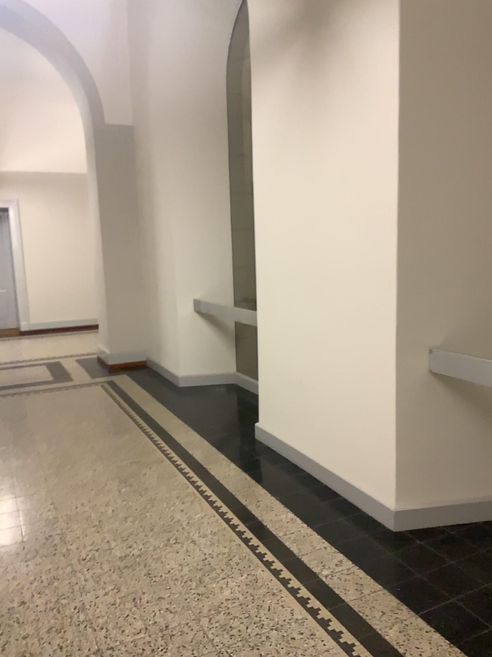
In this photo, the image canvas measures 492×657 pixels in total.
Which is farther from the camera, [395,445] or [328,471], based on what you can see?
[328,471]

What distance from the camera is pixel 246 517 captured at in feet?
10.1

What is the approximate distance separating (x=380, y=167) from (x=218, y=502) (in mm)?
2088

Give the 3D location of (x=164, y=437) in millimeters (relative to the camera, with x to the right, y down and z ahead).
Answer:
(-645, 859, 4350)

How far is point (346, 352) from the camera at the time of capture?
3191 mm

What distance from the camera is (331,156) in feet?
10.2

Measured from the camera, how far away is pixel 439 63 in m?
2.64

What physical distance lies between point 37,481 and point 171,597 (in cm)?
162

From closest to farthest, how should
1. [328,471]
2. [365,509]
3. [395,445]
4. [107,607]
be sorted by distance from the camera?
[107,607] < [395,445] < [365,509] < [328,471]

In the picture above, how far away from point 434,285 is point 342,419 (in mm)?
992

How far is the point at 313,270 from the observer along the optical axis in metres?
3.42

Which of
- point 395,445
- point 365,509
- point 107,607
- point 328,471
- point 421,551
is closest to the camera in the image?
point 107,607

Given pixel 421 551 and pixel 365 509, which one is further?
pixel 365 509

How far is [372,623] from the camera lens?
7.25 feet

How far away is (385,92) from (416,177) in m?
0.44

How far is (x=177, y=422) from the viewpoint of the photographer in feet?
15.4

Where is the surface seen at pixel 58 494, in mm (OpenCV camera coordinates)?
(-1166, 1030, 3437)

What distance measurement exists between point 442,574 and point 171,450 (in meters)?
2.15

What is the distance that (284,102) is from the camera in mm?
3543

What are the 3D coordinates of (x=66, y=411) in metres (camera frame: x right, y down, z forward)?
(-1.63, 0.76, 5.00)

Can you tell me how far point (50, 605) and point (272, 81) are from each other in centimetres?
329

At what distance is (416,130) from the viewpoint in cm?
268

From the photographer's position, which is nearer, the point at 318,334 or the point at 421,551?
the point at 421,551
